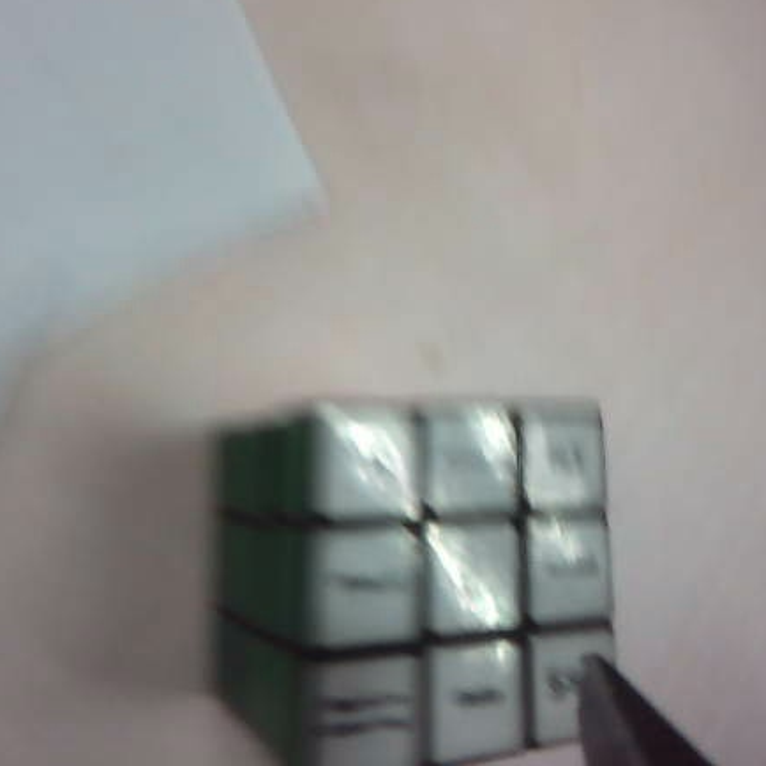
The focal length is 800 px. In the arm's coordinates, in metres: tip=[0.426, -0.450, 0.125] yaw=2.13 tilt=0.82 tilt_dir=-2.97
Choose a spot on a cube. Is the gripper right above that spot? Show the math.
Cube: at (413, 570)
Spot straight below the gripper: (153, 606)
Gap right in the picture ~ 0.030 m
Gap up in the picture ~ 0.010 m
Picture right, in the arm's axes = (cos(yaw), sin(yaw)) = (cos(2.13), sin(2.13)) = (-0.531, 0.848)
Picture up, in the arm's axes = (-sin(yaw), cos(yaw)) = (-0.848, -0.531)
Move = gap right * picture right + gap up * picture up = 0.030 * (-0.531, 0.848) + 0.010 * (-0.848, -0.531) = (-0.024, 0.020) m
Target = tip + move = (0.426, -0.450) + (-0.024, 0.020) = (0.402, -0.430) m
Length of the move = sqrt((-0.024)**2 + 0.020**2) = 0.031 m
Lined up (within 0.02 m)? 0.031 >= 0.02, so no
